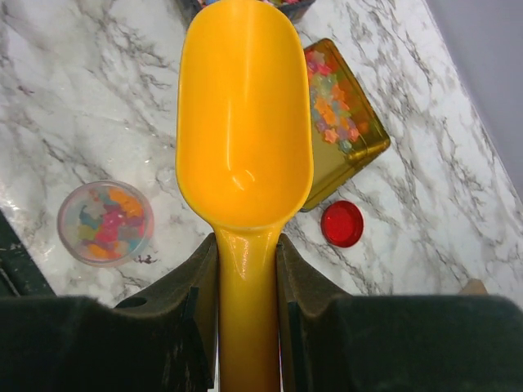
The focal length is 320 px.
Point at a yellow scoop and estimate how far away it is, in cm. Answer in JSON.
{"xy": [243, 149], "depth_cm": 14.8}
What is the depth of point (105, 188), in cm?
33.9
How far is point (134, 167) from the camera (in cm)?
36.5
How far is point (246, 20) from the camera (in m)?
0.158
